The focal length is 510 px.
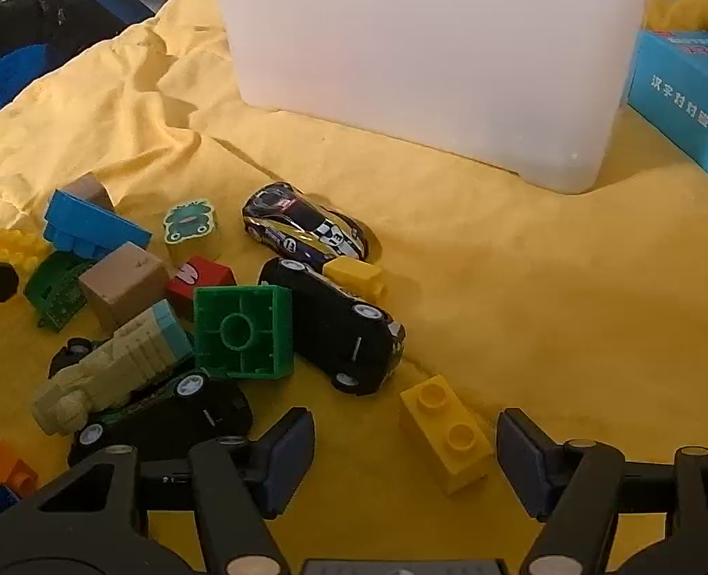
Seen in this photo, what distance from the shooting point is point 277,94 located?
1.030 ft

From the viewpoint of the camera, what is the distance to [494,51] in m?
0.215

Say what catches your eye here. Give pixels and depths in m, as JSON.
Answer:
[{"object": "black toy car", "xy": [345, 328], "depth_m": 0.171}, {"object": "green square brick", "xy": [241, 330], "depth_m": 0.175}, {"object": "beige toy locomotive", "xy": [114, 370], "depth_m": 0.154}, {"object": "patterned racing car", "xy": [303, 230], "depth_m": 0.220}]

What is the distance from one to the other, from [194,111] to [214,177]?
8.6 centimetres

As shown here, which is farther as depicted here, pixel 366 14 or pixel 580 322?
pixel 366 14

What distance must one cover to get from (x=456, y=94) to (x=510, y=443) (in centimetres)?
18.8

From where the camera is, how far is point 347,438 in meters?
0.167

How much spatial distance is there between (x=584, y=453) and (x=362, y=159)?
0.216m

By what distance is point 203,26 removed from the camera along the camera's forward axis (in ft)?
1.391

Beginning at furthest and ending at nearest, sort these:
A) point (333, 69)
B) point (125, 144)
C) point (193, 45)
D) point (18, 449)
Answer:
point (193, 45) > point (125, 144) > point (333, 69) > point (18, 449)

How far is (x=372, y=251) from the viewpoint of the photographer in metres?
0.225

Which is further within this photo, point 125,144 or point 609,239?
point 125,144

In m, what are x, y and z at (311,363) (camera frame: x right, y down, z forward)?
(-0.016, 0.028, 0.188)

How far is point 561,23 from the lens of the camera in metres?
0.186

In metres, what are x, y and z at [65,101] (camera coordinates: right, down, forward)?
(-0.245, -0.154, 0.361)

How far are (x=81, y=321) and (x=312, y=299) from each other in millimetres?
117

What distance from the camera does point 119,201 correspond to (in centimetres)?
26.8

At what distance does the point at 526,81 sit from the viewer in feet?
0.714
